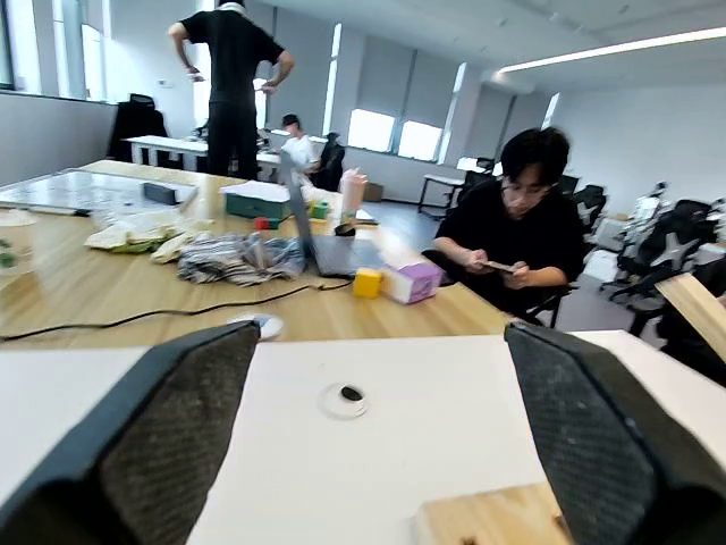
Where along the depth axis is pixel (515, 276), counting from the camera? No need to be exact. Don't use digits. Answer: one hundred thirteen centimetres
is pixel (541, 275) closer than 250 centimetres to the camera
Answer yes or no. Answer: yes
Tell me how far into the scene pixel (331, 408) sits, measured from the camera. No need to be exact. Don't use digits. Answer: thirty-eight centimetres
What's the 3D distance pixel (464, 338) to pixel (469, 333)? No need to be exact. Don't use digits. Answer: eight centimetres
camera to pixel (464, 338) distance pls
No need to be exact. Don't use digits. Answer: fifty-eight centimetres
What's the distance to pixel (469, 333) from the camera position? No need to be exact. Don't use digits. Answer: sixty-five centimetres
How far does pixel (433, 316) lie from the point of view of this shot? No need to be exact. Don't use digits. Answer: sixty-nine centimetres
